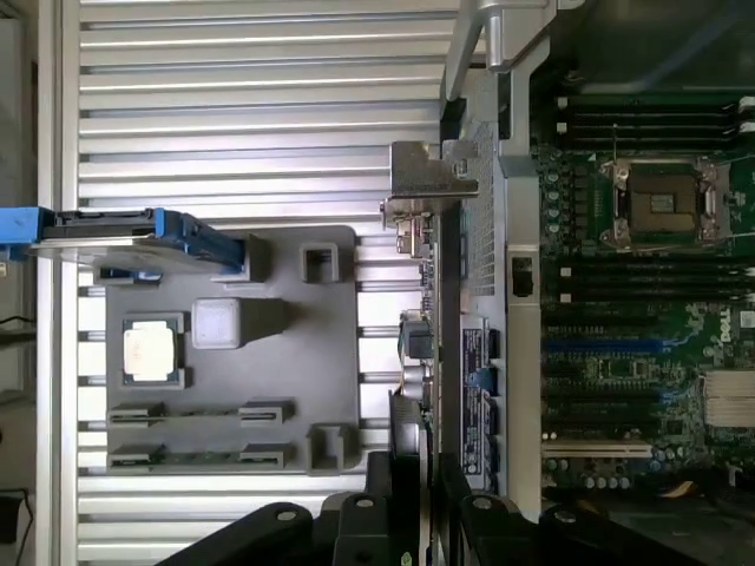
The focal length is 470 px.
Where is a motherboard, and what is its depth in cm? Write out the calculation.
Pixel: (649, 176)
Edges: (644, 97), (644, 488)
Size in pixels = 488 - 97 = 391 px
True size ≈ 31.6 cm
Depth = focal length × true size / size in pixels = 470 × 31.6 / 391 = 38.0 cm
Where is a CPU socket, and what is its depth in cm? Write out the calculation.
Pixel: (669, 201)
Edges: (614, 204), (724, 204)
Size in pixels = 724 - 614 = 110 px
True size ≈ 8.6 cm
Depth = focal length × true size / size in pixels = 470 × 8.6 / 110 = 36.7 cm
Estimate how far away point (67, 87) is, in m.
0.415
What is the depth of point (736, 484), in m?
0.362
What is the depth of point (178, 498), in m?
0.401
